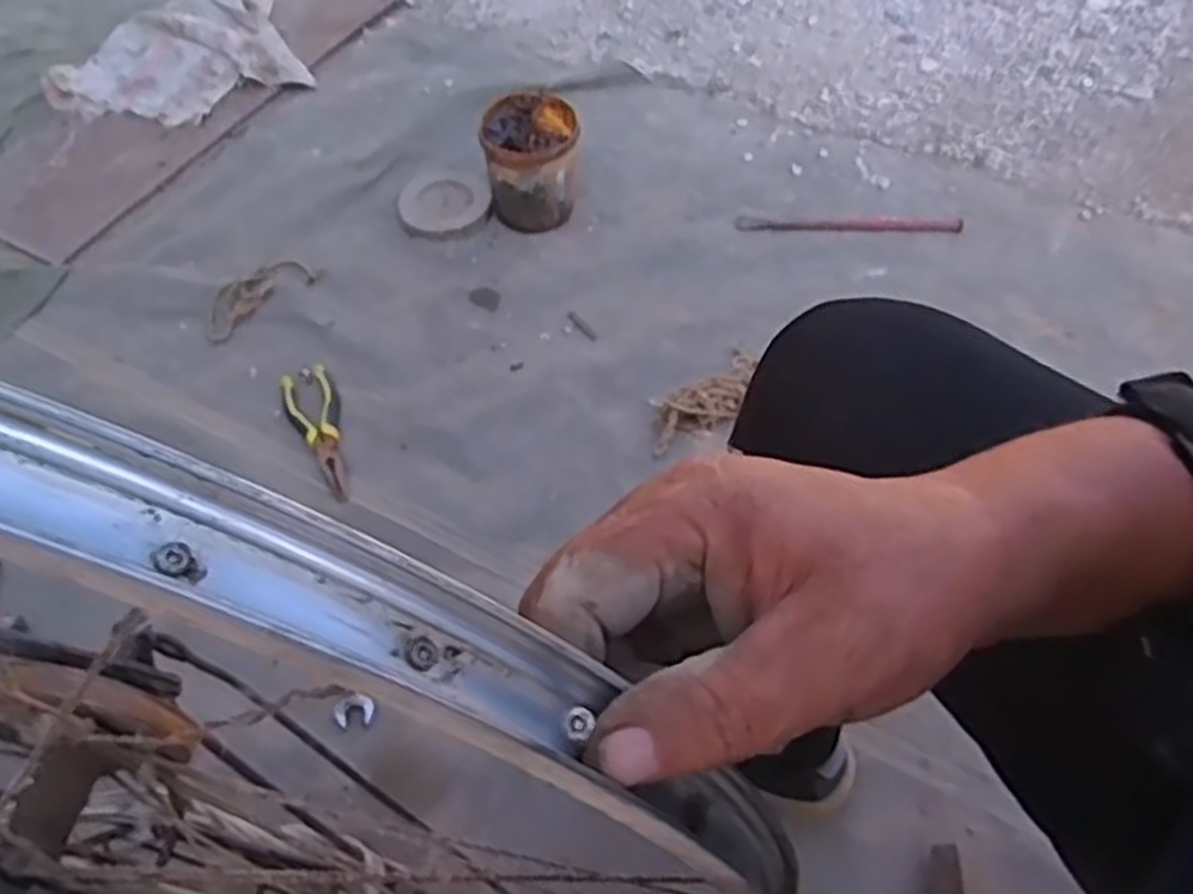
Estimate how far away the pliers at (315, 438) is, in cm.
100.8
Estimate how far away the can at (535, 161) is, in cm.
116.7
